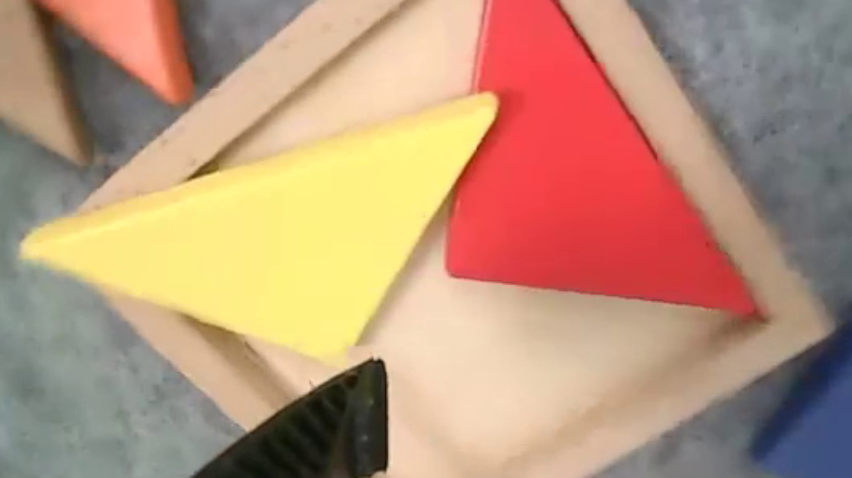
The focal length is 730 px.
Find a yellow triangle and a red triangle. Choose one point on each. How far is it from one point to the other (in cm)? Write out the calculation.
Yellow triangle: at (279, 235), depth: about 15.2 cm
Red triangle: at (570, 190), depth: about 15.3 cm
Difference in the image plane: about 6.2 cm
Depth difference = 15.3 - 15.2 = 0.1 cm
Straight-line distance = sqrt(difference in the image plane^2 + depth difference^2) = sqrt(6.2^2 + 0.1^2) = 6.2 cm
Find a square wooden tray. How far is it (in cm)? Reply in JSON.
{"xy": [667, 124], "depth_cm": 14.7}
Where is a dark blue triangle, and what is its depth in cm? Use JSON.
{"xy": [844, 422], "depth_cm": 17.5}
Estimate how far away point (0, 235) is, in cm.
17.0
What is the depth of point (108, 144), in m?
0.167
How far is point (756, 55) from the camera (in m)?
0.150
